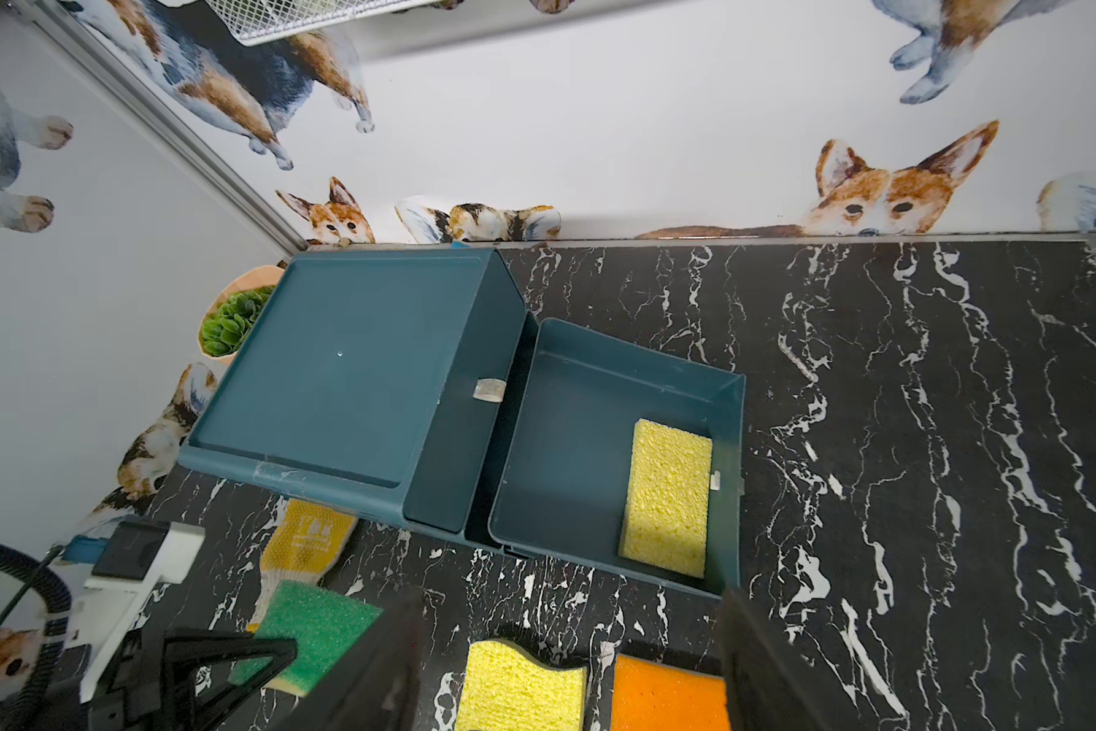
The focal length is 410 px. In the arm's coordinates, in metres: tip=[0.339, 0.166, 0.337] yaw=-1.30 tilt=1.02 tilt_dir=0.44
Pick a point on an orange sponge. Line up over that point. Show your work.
Orange sponge: at (669, 699)
Going straight down, the gripper lands at: (670, 627)
Offset right in the picture ≈ -0.005 m
Offset up in the picture ≈ -0.047 m
Picture right, in the arm's axes = (cos(yaw), sin(yaw)) = (cos(-1.30), sin(-1.30)) = (0.267, -0.964)
Picture up, in the arm's axes = (-sin(yaw), cos(yaw)) = (0.964, 0.267)
Move = offset right × picture right + offset up × picture up = -0.005 × (0.267, -0.964) + (-0.047) × (0.964, 0.267) = (-0.047, -0.008) m
New position = tip + move = (0.339, 0.166) + (-0.047, -0.008) = (0.292, 0.158) m
Distance to move = √((-0.047)² + (-0.008)²) = 0.048 m
Lined up to begin with (within 0.02 m)? 0.048 ≥ 0.02, so no
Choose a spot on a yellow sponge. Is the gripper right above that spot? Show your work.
Yellow sponge: at (664, 525)
Going straight down, the gripper lands at: (670, 627)
Offset right in the picture ≈ 0.005 m
Offset up in the picture ≈ 0.074 m
Picture right, in the arm's axes = (cos(yaw), sin(yaw)) = (cos(-1.30), sin(-1.30)) = (0.267, -0.964)
Picture up, in the arm's axes = (-sin(yaw), cos(yaw)) = (0.964, 0.267)
Move = offset right × picture right + offset up × picture up = 0.005 × (0.267, -0.964) + 0.074 × (0.964, 0.267) = (0.073, 0.015) m
New position = tip + move = (0.339, 0.166) + (0.073, 0.015) = (0.412, 0.181) m
Distance to move = √(0.073² + 0.015²) = 0.075 m
Lined up (within 0.02 m)? 0.075 ≥ 0.02, so no
